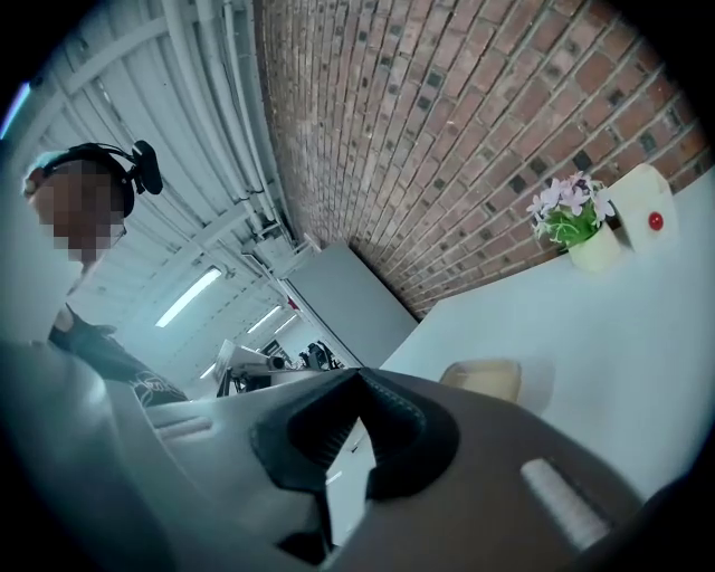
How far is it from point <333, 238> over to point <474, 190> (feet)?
4.1 ft.
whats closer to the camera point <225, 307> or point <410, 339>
Point <410, 339>.
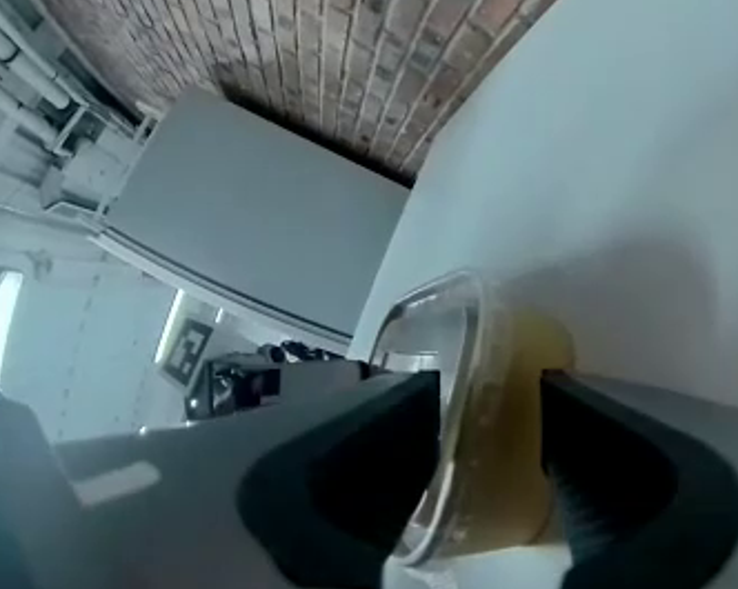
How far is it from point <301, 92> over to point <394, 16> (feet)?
1.6 ft.
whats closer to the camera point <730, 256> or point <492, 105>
Point <730, 256>.
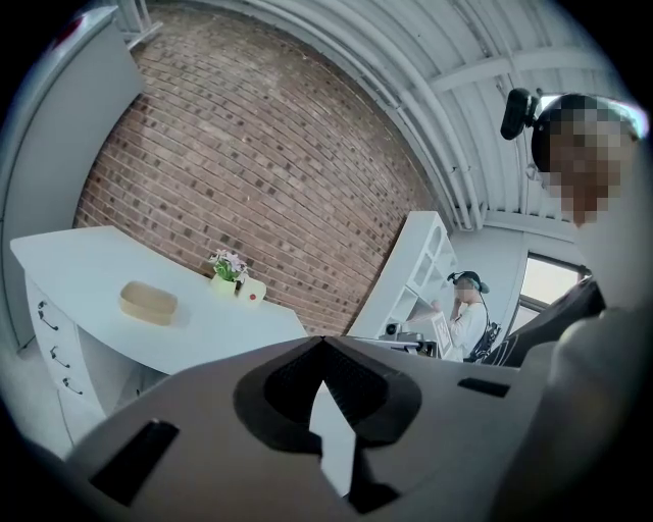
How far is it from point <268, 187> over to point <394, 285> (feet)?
3.5 ft.
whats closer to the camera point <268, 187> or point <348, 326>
Point <268, 187>.
